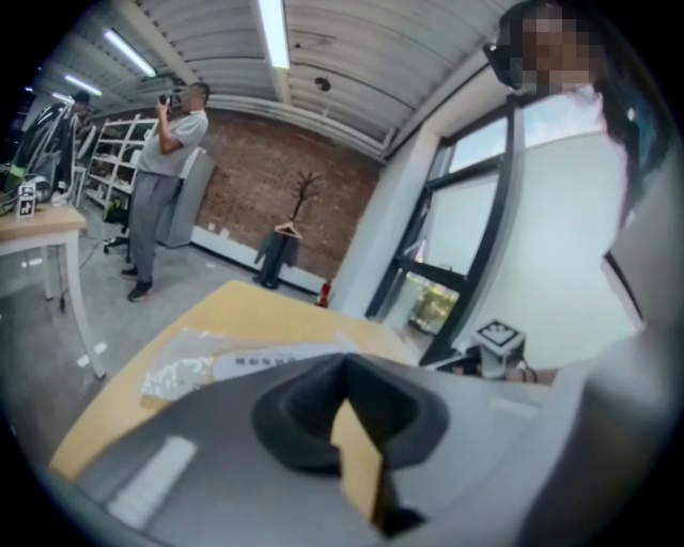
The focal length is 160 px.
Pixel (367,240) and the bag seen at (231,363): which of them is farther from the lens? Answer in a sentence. Between pixel (367,240) and the bag seen at (231,363), the greater distance from the camera belongs to pixel (367,240).
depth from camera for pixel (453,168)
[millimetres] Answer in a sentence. Pixel (453,168) sits 1344mm from the camera.
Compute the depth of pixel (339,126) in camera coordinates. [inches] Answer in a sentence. Along the camera's viewing axis, pixel (339,126) is 72.8in out.
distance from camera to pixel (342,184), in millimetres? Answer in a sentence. From the viewpoint of this photo, pixel (342,184) is 2475mm away.
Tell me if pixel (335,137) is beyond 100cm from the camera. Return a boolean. true
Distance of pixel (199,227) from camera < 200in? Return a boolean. true
